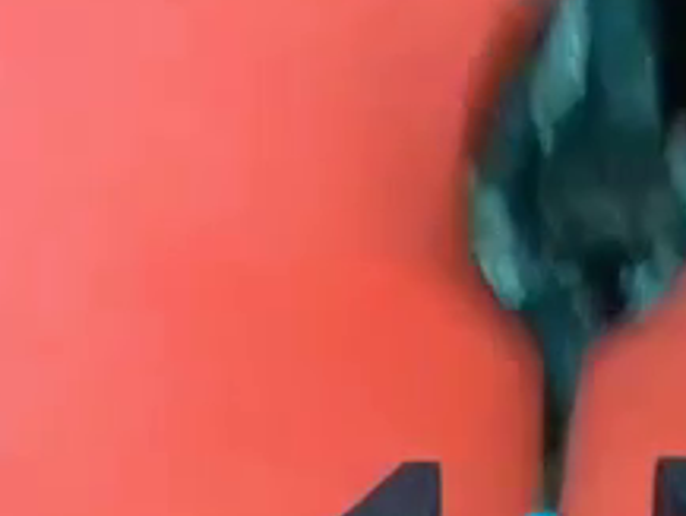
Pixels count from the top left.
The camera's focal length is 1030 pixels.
the surface at column 374, row 204 camera range: 0.17m.
depth to the surface at column 640, row 295: 0.16m.
the surface at column 523, row 397 range from camera: 0.17m.
point-to-point distance the surface at column 263, row 223–the surface at column 583, row 508: 0.07m.
measured distance the surface at column 539, row 261 to the surface at column 611, row 425: 0.03m.
estimated depth of the surface at column 263, row 223: 0.17m.
